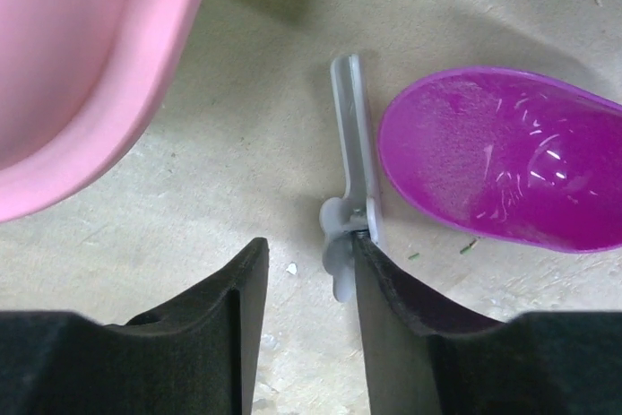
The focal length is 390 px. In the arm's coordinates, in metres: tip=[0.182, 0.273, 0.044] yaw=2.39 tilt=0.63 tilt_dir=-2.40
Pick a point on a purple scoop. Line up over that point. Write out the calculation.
Purple scoop: at (533, 164)
Where the gripper would land: (308, 216)
Error right in the picture ≈ 0.094 m
Error up in the picture ≈ 0.027 m
Picture right, in the arm's axes = (cos(yaw), sin(yaw)) = (cos(2.39), sin(2.39)) = (-0.731, 0.683)
Picture up, in the arm's axes = (-sin(yaw), cos(yaw)) = (-0.683, -0.731)
Move = error right × picture right + error up × picture up = 0.094 × (-0.731, 0.683) + 0.027 × (-0.683, -0.731) = (-0.087, 0.044) m
Goal = tip + move = (0.182, 0.273) + (-0.087, 0.044) = (0.095, 0.317) m
Distance to move = √((-0.087)² + 0.044²) = 0.097 m
Lined up before the move (within 0.02 m)? 0.097 ≥ 0.02, so no
